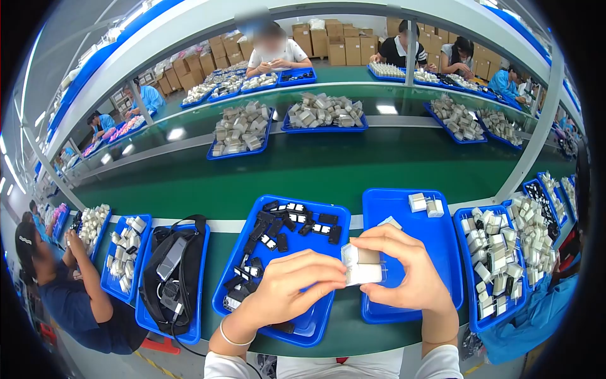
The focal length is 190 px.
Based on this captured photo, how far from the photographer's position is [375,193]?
1.525 feet

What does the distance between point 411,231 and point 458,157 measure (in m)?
0.445

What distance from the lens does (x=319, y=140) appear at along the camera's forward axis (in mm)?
767

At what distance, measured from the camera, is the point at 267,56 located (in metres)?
1.279

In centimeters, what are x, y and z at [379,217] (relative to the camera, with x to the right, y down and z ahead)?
(20.3, 7.5, 42.7)

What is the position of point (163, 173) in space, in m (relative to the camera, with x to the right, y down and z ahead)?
(-0.692, -0.064, 0.853)

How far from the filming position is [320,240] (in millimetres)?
436

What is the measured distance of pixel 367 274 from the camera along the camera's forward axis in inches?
7.42

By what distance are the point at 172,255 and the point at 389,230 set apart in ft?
1.600

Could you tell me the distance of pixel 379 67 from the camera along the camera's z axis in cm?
104.6

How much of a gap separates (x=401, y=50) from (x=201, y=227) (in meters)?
1.759

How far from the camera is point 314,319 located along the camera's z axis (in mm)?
323

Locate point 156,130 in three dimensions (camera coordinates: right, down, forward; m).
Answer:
(-1.207, -0.486, 1.319)

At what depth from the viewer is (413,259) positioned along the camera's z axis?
0.156 m

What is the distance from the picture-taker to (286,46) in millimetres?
1275
